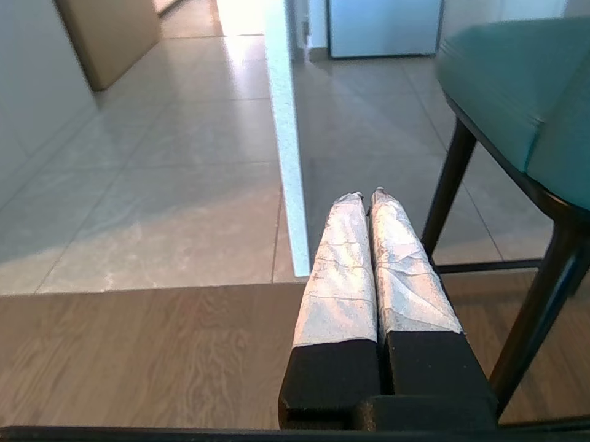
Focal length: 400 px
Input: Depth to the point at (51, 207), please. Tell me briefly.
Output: I'd say 1.372 metres.
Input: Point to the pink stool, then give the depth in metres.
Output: I can't answer that: there isn't a pink stool in the photo.
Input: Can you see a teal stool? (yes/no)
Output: Yes.
